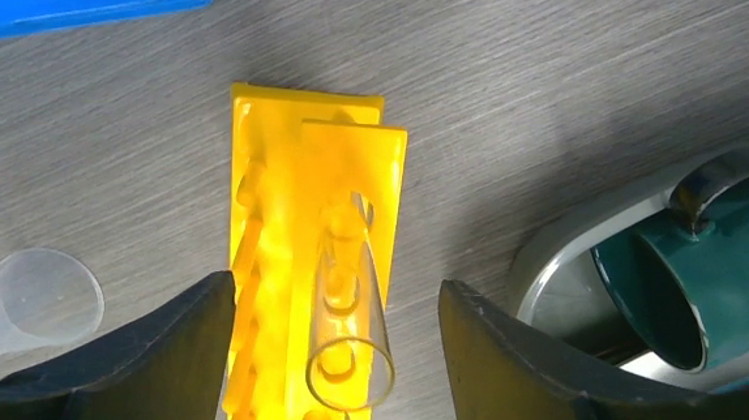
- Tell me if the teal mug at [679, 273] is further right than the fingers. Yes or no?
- Yes.
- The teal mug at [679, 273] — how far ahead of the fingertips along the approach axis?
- That'd be 0.044 m.
